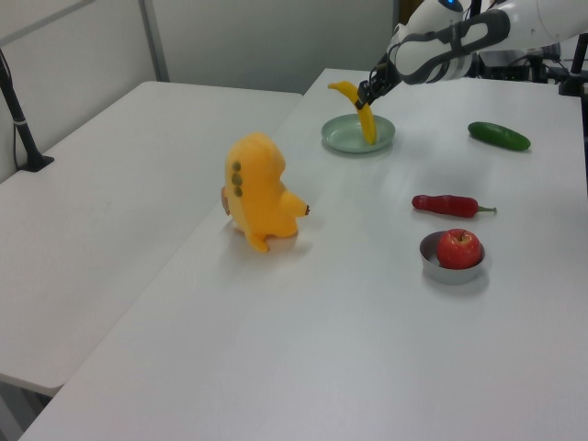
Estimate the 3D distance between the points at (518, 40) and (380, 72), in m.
0.382
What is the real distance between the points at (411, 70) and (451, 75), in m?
0.111
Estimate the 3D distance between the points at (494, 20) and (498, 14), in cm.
1.2
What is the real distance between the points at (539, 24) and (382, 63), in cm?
41.6
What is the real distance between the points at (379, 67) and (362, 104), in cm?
12.6
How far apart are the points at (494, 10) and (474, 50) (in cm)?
7.7
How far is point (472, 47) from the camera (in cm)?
105.9
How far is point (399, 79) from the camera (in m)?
1.349
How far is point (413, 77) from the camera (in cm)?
116.7
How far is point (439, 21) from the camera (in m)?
1.193
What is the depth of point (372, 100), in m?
1.467
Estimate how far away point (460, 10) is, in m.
1.191
